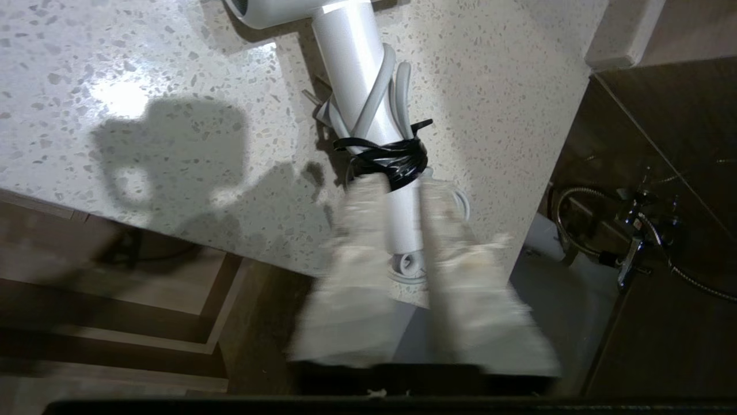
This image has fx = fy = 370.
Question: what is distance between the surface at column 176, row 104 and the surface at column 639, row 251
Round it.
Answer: 75 cm

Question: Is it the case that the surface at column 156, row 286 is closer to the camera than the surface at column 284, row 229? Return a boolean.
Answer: False

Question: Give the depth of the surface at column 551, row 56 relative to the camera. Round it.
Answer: 34 cm

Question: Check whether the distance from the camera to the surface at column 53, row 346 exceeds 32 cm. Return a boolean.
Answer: True

